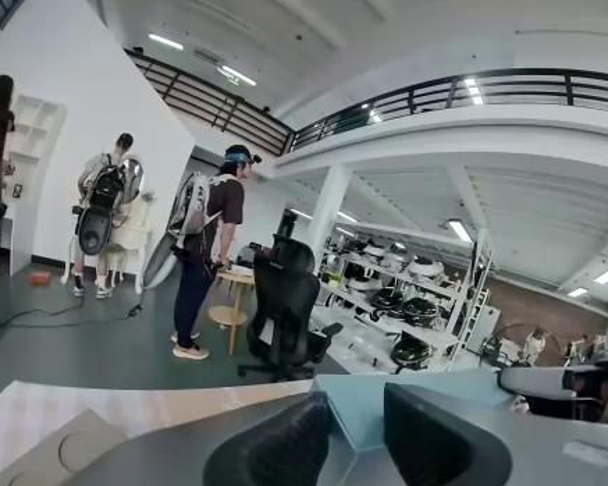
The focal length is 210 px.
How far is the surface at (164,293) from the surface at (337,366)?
They're about 94.4 inches apart.
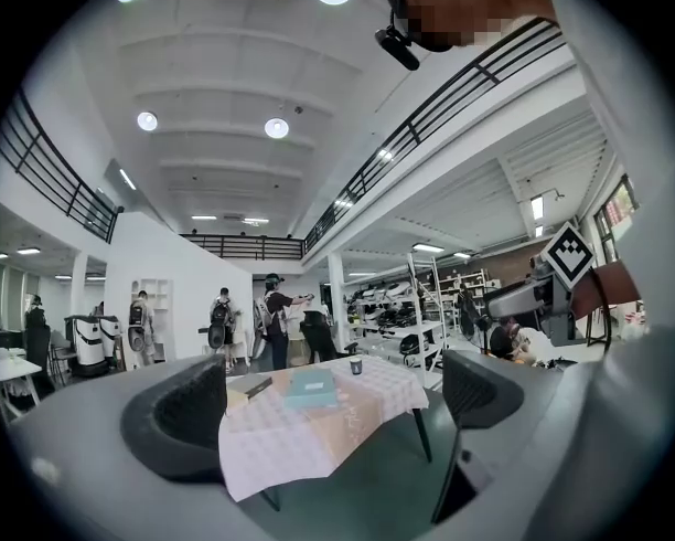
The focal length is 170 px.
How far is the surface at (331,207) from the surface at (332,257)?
They're about 59.6 inches apart.
